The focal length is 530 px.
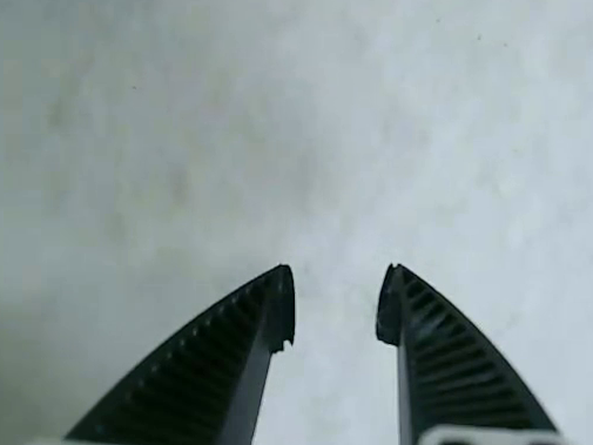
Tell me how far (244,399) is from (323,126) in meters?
0.08

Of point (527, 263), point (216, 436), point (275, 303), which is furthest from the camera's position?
point (527, 263)

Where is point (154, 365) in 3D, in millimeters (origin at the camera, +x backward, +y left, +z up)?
(-99, 26, -26)

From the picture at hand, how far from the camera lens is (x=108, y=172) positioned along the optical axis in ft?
0.47

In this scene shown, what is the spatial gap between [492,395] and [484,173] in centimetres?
9.0

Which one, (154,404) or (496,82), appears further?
(496,82)

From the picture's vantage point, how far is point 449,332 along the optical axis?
0.10m

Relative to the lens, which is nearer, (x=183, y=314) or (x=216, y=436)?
(x=216, y=436)

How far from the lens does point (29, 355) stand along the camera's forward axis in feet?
0.47

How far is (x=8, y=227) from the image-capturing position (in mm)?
141

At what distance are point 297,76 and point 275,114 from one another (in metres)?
0.01

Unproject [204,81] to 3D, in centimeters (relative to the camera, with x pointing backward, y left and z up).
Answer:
(-14.6, 2.5, 3.8)

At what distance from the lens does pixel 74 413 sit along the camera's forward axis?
148 millimetres

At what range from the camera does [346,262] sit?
15.7cm

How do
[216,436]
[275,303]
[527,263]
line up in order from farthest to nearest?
1. [527,263]
2. [275,303]
3. [216,436]

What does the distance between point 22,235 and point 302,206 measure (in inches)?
2.87

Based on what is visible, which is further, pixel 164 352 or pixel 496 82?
pixel 496 82

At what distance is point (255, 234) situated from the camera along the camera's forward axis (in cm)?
15.1

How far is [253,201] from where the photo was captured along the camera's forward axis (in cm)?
15.1

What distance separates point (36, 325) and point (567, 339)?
16.1 centimetres

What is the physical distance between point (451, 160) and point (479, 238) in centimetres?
2.7

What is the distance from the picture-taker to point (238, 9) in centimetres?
14.6

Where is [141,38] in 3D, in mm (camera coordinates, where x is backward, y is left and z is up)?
(-142, 40, 48)
